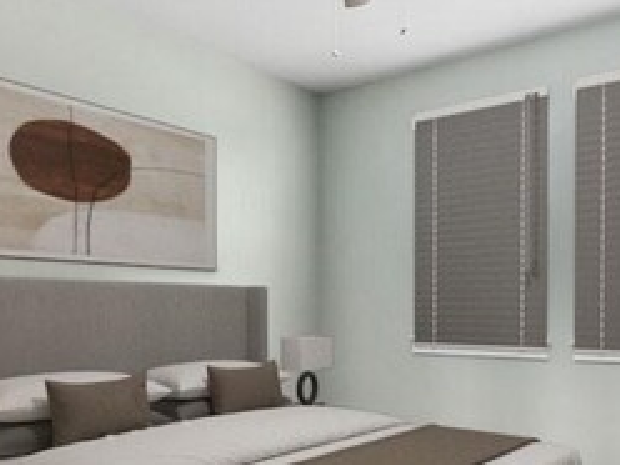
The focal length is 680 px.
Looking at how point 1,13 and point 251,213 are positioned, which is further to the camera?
point 251,213

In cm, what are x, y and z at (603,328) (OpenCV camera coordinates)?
(174, 58, 389)

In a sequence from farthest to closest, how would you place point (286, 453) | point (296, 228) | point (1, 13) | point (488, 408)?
point (296, 228) > point (488, 408) > point (1, 13) > point (286, 453)

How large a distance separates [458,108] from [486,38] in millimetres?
488

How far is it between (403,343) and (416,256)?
64cm

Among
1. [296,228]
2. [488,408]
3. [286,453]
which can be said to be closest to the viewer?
[286,453]

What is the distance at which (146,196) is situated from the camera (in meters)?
4.12

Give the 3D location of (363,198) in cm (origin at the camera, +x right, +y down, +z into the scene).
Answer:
(42, -22, 517)

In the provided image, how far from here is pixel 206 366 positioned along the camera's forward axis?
3.74 m

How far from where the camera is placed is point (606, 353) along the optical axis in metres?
3.86

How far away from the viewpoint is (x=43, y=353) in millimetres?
3370

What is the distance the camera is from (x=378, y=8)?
3.97 m

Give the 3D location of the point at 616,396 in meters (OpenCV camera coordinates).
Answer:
(1.81, 0.97, 3.83)

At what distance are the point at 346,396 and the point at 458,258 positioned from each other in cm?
142

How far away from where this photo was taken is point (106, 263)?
388 centimetres

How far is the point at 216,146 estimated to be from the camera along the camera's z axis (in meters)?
4.61

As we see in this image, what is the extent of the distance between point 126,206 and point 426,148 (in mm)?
2101

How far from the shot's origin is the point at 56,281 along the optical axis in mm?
3494

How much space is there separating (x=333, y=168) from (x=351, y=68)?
79 cm

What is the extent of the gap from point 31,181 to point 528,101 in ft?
9.71

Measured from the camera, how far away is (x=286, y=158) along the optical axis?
205 inches

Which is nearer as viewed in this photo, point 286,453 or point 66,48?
point 286,453

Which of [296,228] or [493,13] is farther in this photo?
[296,228]
